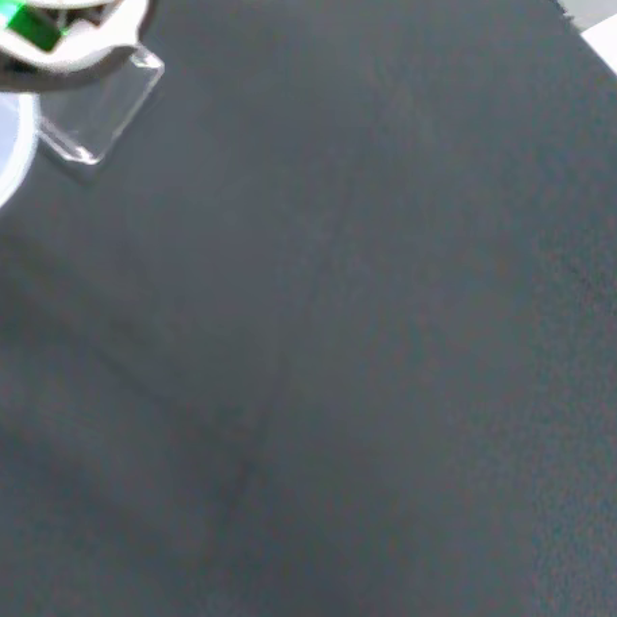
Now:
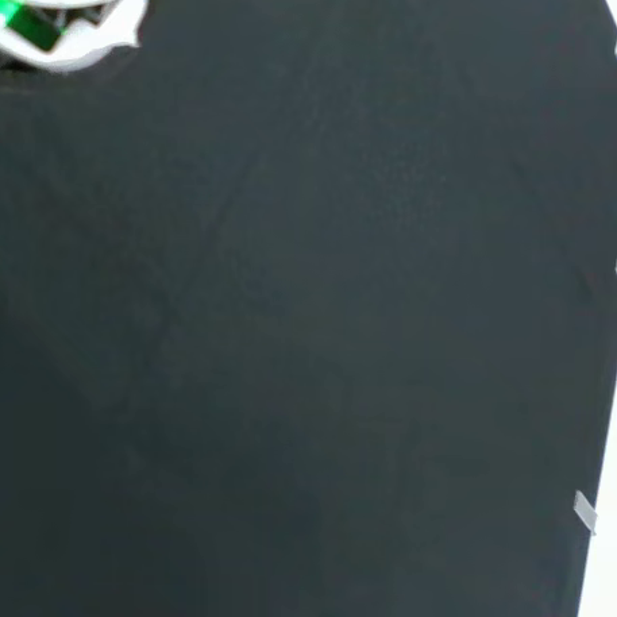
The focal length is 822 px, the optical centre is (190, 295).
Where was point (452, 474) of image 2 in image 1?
[563, 590]
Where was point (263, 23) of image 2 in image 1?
[291, 193]
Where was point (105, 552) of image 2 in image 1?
out of view
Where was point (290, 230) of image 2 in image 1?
[346, 369]
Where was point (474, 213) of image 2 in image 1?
[533, 326]
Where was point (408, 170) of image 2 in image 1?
[455, 297]
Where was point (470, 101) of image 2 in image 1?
[507, 223]
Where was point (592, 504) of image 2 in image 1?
out of view
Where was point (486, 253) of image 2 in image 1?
[555, 362]
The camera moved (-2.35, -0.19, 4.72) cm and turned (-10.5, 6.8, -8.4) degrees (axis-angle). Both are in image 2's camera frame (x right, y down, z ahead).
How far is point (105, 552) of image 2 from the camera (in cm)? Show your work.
Same point in image 1: out of view, so can't triangulate
Depth ≈ 36.5 cm
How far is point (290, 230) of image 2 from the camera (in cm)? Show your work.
Same point in image 1: (346, 369)
Lens distortion: small
Corrected for the turn = (346, 369) rotated by (10.5, -6.8, 8.4) degrees = (245, 233)
Parallax in x = 245 - 290 = -45 px
Pixels from centre = 245 - 190 = 55 px
Depth = (focal length * move right - pixels from centre * move ahead) / parallax = (822 * (-2.35) - 55 * 4.72) / (-45) = (-1931.7 - 259.6) / (-45) = -2191.3 / (-45) = 48.7 cm
